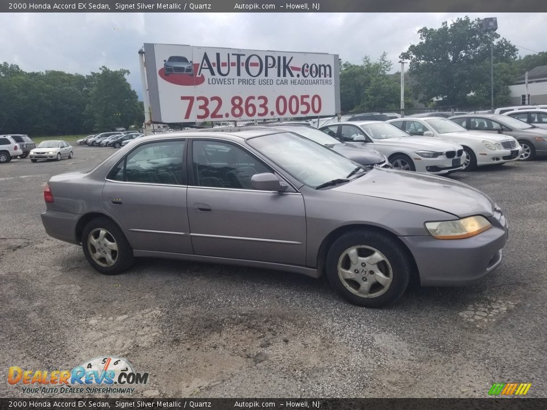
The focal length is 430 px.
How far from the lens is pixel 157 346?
320cm

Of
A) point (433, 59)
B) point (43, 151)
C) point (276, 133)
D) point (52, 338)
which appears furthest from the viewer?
point (433, 59)

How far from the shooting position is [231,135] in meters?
4.23

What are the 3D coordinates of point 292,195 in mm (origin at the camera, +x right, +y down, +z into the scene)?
(160, -81, 3756)

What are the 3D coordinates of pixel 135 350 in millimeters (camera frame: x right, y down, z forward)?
(-1000, 1058, 3160)

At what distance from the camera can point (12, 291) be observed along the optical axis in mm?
4387

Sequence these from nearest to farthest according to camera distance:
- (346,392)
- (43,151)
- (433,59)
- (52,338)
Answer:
(346,392) < (52,338) < (43,151) < (433,59)

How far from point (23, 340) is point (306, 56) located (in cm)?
872

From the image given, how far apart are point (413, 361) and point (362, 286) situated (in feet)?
2.63

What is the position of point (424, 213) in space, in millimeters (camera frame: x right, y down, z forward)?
(1160, 68, 3348)

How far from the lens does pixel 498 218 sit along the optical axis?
368cm

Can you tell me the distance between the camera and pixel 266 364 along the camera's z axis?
2.89 meters

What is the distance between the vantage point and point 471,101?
4734 centimetres

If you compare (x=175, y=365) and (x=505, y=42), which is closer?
(x=175, y=365)

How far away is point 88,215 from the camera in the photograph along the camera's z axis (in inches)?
185

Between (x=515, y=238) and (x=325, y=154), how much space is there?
2515 mm

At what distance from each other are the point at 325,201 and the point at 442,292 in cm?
130

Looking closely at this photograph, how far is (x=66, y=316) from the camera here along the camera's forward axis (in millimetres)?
3779

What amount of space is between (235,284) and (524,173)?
8629 mm

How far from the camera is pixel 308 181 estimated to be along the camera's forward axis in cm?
389

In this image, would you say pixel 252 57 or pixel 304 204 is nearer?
pixel 304 204

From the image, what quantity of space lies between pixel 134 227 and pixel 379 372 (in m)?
2.79
